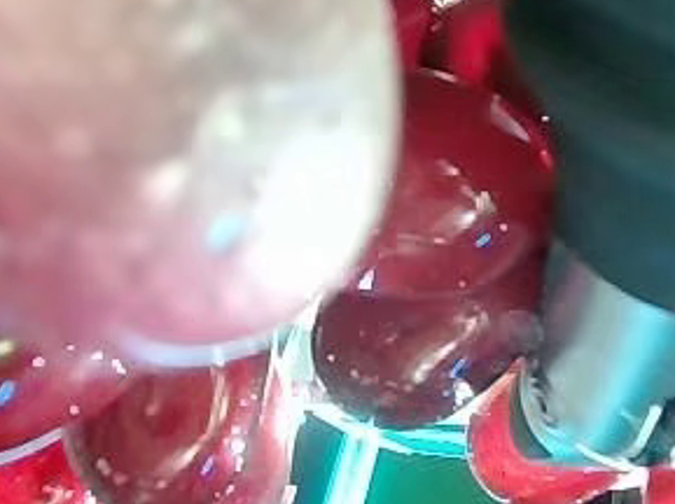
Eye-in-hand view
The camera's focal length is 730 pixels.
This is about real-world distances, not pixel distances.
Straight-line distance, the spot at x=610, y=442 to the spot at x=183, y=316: 4.6 cm.
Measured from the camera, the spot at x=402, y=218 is 6.8 cm away.
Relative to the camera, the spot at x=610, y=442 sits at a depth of 7.6 cm.
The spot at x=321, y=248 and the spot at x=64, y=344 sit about 2.5 cm from each other.
